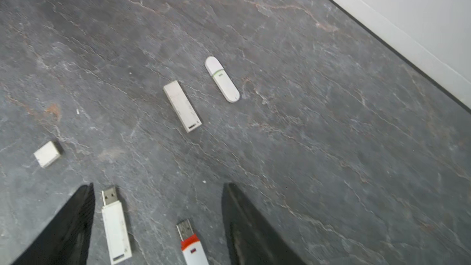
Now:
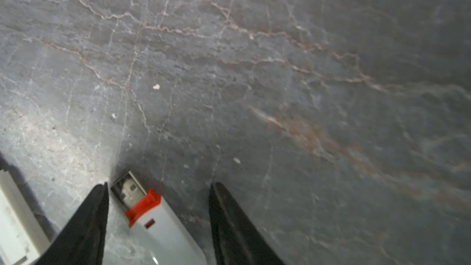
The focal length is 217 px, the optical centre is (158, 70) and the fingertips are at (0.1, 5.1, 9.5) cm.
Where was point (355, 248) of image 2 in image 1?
out of view
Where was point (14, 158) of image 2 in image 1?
[126, 195]
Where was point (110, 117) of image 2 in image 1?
[180, 189]
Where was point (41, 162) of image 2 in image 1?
[140, 203]
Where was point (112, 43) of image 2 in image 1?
[189, 154]
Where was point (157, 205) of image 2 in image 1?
[198, 241]
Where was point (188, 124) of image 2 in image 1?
[215, 205]
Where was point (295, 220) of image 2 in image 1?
out of view
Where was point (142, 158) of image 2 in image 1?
[191, 216]
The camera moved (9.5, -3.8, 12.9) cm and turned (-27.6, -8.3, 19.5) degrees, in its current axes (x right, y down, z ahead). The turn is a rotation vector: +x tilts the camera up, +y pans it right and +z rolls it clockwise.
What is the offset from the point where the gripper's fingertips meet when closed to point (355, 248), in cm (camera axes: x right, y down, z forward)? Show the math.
Match in image 1: out of view, so can't triangulate
Depth by eye ≈ 9.0 cm
Right of the camera ≈ 8.3 cm
Down from the camera ≈ 6.9 cm
From the fingertips = (right, down, depth) - fingertips = (8.3, 6.9, 9.0) - (0.1, 5.1, 9.5) = (8.2, 1.8, -0.5) cm
Would closing now pinch that exact spot? no
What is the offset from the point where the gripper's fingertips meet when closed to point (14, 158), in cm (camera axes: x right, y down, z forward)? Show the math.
Match in image 1: (126, 195)
Lens distortion: small
Corrected for the turn = (126, 195) rotated by (27.6, 8.3, -19.5) degrees = (181, 78)
Shift in x = 181 - 14 = 167 px
Pixels from centre = 181 - 158 = 23 px
Depth = (focal length · move right - pixels from centre · move ahead) / shift = (217 · 9.5 - 23 · 12.9) / 167 = (2061.5 - 296.7) / 167 = 1764.8 / 167 = 10.6 cm
Right of the camera ≈ -7.1 cm
Down from the camera ≈ 4.0 cm
From the fingertips = (right, down, depth) - fingertips = (-7.1, 4.0, 10.6) - (0.1, 5.1, 9.5) = (-7.2, -1.1, 1.1) cm
Would closing now pinch that exact spot? no
